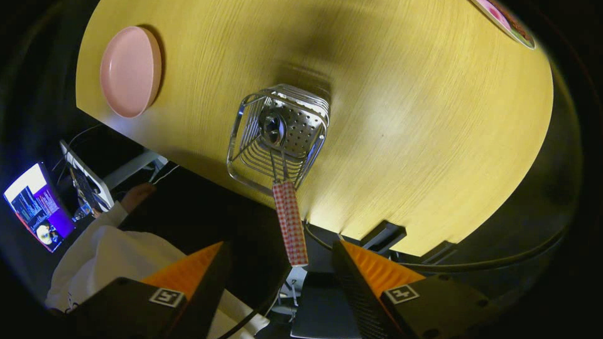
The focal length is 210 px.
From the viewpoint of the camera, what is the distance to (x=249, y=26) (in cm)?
19.3

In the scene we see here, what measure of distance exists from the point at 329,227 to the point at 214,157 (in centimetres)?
24.0

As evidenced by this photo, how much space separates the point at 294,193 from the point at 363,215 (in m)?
0.179

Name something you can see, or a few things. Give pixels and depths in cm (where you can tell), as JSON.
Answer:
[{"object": "red-checked handle", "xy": [290, 223], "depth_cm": 17.8}, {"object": "pink plate", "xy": [130, 71], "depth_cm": 23.9}, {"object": "wire cutlery holder", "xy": [277, 135]}, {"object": "light wooden table", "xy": [409, 97], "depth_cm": 21.1}]

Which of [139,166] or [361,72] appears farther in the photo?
[139,166]

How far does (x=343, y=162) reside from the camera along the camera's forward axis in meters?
0.274

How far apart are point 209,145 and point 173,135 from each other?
3.17 inches

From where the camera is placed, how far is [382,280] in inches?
3.45

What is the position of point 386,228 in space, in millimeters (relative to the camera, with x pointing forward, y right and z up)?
(307, 142, -111)

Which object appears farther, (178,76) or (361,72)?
(178,76)

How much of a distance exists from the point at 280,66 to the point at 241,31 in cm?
8.0

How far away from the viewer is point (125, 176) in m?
0.914

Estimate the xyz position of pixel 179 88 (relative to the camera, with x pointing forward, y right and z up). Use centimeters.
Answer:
(25.5, -18.7, 14.6)

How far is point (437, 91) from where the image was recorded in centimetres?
19.7

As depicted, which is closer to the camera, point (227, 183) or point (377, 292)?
point (377, 292)

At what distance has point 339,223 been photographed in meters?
0.340

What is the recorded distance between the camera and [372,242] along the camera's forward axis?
0.330 meters

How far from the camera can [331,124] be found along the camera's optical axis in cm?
24.9
